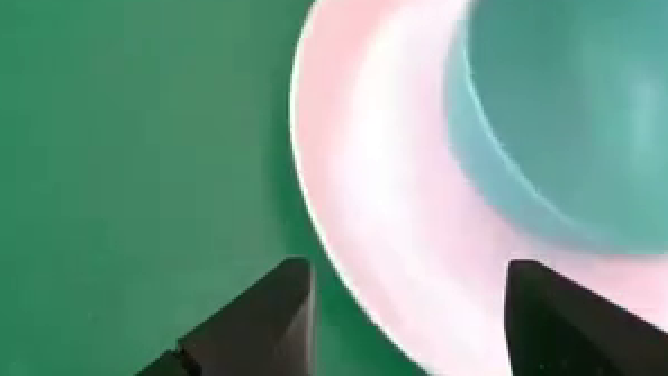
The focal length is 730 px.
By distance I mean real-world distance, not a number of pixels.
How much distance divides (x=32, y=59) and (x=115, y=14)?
0.149ft

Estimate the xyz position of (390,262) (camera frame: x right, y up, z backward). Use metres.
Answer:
(0.025, -0.033, -0.330)

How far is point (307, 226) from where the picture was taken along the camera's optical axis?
0.338 meters

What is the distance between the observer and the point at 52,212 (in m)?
0.314

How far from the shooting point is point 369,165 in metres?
0.347

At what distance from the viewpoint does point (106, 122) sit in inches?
13.15

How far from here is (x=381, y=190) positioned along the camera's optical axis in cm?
34.4

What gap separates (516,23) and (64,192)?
22.8 centimetres

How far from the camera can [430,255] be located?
1.114 ft

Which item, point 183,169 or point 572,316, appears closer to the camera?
point 572,316

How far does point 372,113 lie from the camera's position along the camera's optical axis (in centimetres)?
35.7

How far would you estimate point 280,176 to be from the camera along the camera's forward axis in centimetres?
34.3

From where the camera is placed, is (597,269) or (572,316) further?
(597,269)

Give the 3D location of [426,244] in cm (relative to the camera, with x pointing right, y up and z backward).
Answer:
(4.3, -2.6, -34.1)

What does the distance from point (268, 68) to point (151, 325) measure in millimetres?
136

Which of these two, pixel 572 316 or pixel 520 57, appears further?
pixel 520 57

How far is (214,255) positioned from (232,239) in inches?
0.42

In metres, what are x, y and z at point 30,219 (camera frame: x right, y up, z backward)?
(-0.129, -0.013, -0.311)

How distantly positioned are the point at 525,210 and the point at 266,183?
0.392 ft

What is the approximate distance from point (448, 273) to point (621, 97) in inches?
5.37

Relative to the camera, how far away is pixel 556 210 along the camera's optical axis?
0.275m
